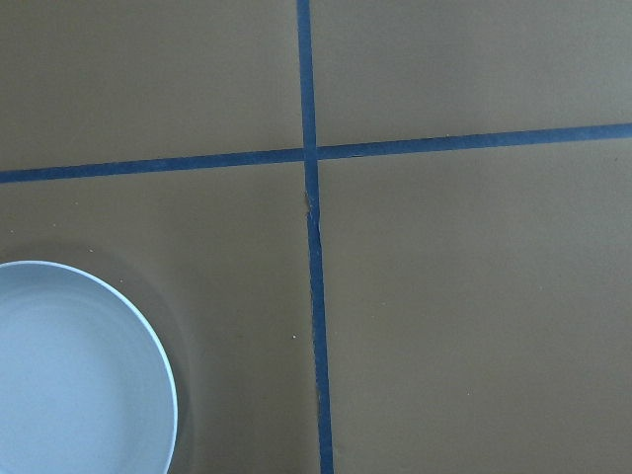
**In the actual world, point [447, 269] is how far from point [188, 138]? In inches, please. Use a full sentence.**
The segment joining point [447, 269] and point [188, 138] has a length of 9.0 in.

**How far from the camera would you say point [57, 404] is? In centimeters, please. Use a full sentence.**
Measured from the camera, point [57, 404] is 37.1 cm away.

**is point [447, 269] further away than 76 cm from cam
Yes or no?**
No

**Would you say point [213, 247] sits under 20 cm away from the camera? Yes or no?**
No

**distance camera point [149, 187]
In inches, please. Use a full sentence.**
Seen from the camera, point [149, 187] lies at a depth of 14.5 in.

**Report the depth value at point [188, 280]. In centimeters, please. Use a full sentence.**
The z-distance from the camera to point [188, 280] is 36.6 cm.

